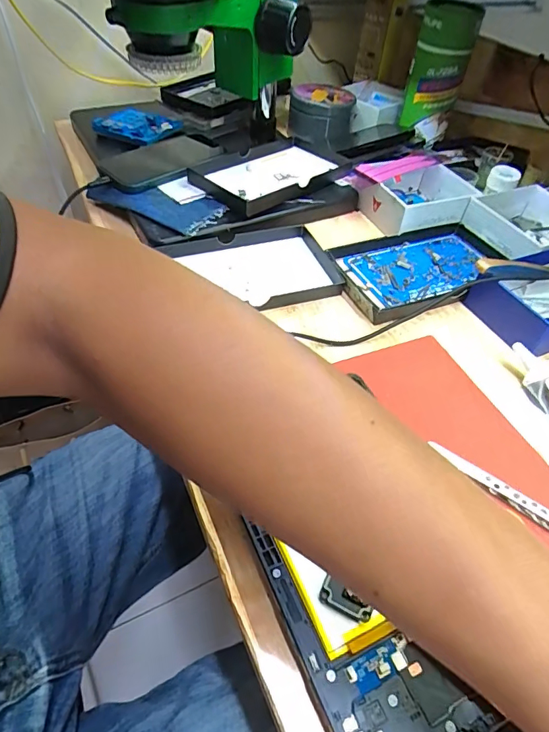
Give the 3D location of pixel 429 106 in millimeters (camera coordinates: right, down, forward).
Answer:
(216, -362, 607)

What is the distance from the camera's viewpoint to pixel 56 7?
77.9 centimetres

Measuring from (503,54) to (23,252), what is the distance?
72.1 centimetres

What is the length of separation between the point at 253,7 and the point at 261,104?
149 millimetres

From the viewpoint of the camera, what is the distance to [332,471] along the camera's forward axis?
0.431 ft

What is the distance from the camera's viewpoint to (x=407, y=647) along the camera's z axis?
8.59 inches

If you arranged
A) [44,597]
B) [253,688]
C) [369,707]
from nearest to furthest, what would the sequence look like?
1. [369,707]
2. [253,688]
3. [44,597]

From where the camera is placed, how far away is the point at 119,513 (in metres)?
0.443

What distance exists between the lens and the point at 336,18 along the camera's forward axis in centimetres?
74.0

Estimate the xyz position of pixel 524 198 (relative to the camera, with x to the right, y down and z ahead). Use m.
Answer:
(0.288, -0.193, 0.502)

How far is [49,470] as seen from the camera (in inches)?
18.49

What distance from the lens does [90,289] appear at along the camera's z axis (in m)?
0.148

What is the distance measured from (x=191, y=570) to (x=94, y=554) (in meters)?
0.571

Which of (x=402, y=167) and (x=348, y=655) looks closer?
(x=348, y=655)

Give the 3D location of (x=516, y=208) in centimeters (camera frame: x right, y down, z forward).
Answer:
(28.2, -18.3, 50.6)

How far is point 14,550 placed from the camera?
40.2 cm

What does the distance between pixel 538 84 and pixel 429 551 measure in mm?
672

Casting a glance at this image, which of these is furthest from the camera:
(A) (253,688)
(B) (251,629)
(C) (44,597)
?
(C) (44,597)

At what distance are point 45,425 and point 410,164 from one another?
2.517 feet

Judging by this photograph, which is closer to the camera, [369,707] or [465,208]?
[369,707]

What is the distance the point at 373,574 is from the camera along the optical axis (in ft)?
0.425

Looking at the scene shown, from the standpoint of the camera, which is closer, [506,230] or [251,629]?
[251,629]
